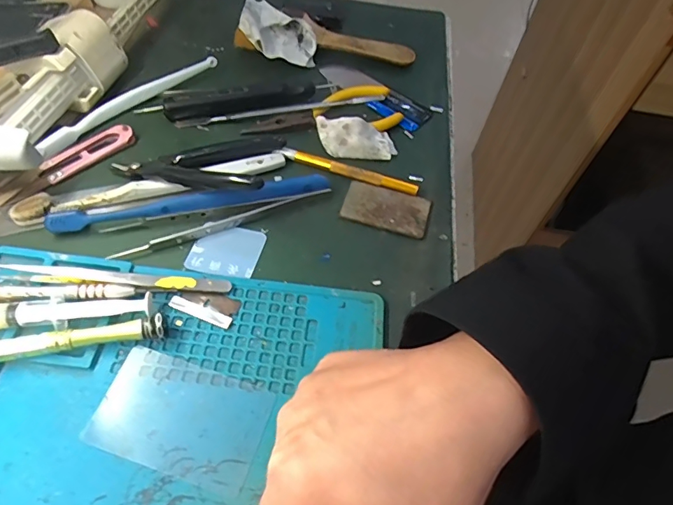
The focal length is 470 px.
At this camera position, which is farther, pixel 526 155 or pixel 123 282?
pixel 526 155

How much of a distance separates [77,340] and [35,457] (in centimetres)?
5.8

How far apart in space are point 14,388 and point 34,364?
0.01m

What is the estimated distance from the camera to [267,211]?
12.96 inches

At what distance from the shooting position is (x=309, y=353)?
0.27m

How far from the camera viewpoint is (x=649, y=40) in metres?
0.59

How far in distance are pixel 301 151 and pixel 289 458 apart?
0.24 metres

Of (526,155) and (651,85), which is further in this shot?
(526,155)

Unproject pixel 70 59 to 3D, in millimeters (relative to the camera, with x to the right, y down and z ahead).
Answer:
(-196, -142, 340)

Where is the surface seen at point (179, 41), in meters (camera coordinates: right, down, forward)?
(-0.149, -0.200, 0.439)

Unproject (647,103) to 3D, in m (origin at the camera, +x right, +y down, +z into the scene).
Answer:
(0.422, -0.202, 0.642)

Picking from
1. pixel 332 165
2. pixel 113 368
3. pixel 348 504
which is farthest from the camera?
pixel 332 165

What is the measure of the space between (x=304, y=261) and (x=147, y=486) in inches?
6.05

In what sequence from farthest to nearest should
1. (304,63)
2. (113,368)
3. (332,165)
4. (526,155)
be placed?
(526,155) → (304,63) → (332,165) → (113,368)

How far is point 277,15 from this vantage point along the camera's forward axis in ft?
1.42

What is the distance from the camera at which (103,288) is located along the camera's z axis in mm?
272

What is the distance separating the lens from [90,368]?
0.833 ft

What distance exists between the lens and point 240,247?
31.3cm

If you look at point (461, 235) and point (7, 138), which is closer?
point (7, 138)

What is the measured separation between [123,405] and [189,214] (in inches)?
5.08

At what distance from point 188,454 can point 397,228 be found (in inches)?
7.50

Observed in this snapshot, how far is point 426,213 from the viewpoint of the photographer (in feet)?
1.11

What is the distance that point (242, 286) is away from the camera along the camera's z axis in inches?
11.54
